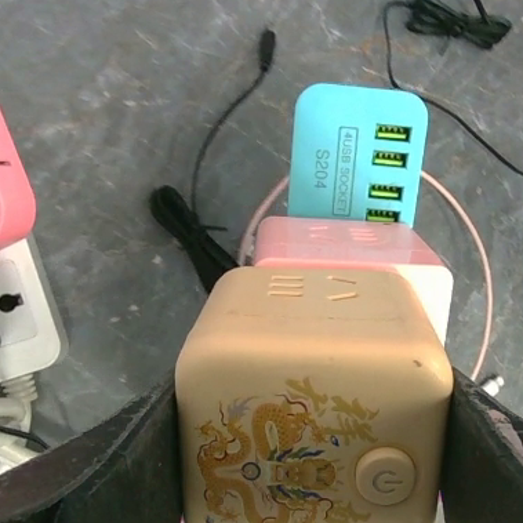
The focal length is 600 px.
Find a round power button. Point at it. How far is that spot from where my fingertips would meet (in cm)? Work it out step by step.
Where the fingertips would meet: at (313, 379), depth ≈ 14.9 cm
Round power button: at (387, 475), depth ≈ 12.1 cm
Forward = object depth − fingertip depth = 12.1 − 14.9 = -2.8 cm
Right of the fingertips ≈ 1.5 cm
Down from the fingertips ≈ 1.6 cm
Distance = √(forward² + right² + down²) = √((-2.8)² + 1.5² + 1.6²) = 3.6 cm
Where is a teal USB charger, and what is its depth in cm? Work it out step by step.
Location: (358, 135)
Edge pixels: (293, 148), (422, 159)
Size in the image = √((422 − 293)² + (159 − 148)²) = 129 px
Physical size ≈ 4.9 cm
Depth = focal length × physical size ÷ size in the image = 600 × 4.9 ÷ 129 = 22.8 cm
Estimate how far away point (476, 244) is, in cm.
35.2
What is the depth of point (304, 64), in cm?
32.2
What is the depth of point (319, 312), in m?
0.132
